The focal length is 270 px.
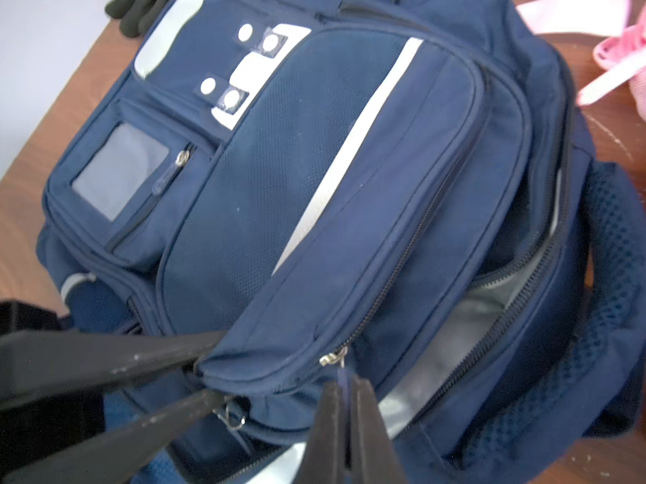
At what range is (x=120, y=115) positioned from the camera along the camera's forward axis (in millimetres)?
265

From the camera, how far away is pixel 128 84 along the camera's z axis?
274 millimetres

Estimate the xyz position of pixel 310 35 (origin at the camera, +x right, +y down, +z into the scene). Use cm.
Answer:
(-0.9, -15.0, 21.0)

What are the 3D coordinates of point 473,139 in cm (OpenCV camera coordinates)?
(8.0, -5.1, 14.2)

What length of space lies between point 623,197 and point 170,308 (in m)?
0.273

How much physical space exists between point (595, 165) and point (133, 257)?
0.310m

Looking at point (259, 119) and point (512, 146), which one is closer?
point (512, 146)

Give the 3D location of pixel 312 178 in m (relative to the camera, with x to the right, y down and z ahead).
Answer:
(-0.006, -0.038, 0.173)

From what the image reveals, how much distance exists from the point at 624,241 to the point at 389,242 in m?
0.120

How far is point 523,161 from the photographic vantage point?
0.138m

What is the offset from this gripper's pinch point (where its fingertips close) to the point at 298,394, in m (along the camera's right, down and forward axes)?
(-0.014, 0.021, 0.041)

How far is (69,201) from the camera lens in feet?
0.831

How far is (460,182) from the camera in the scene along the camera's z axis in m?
0.145

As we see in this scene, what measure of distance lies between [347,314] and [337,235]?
37 mm

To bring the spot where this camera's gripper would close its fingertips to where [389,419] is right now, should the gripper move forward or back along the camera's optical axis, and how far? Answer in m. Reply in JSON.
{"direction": "forward", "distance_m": 0.041}

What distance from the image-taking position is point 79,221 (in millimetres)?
241

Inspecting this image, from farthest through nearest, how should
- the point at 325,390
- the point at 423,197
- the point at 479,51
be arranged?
the point at 479,51, the point at 423,197, the point at 325,390

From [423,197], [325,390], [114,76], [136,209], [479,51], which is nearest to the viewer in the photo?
[325,390]

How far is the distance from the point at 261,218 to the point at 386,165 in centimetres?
8.7

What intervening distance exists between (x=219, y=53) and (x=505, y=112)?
236 mm

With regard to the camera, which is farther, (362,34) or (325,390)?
(362,34)

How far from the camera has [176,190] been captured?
219 mm

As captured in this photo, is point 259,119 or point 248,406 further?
point 259,119

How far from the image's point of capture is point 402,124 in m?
0.154

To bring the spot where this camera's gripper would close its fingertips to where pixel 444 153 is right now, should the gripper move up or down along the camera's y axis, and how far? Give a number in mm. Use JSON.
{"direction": "up", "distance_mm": 91}

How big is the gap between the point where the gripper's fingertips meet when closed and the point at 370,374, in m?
0.048

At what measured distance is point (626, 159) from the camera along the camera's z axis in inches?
6.67
